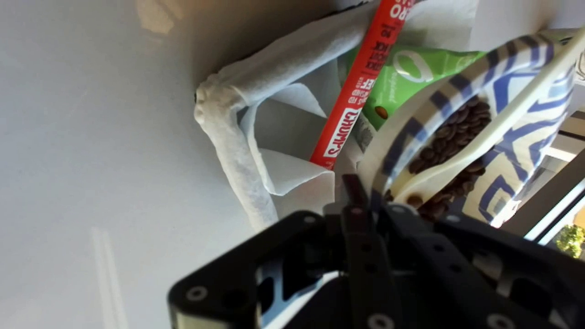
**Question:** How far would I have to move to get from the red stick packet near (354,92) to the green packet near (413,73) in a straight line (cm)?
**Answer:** 4.6 cm

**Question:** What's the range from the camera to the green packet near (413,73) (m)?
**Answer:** 0.241 m

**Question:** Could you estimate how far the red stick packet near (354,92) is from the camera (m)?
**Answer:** 0.235 m

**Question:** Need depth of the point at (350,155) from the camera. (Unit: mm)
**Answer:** 288 mm

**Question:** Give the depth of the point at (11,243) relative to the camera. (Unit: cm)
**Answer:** 23.1 cm

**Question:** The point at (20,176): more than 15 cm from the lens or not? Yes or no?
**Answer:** yes

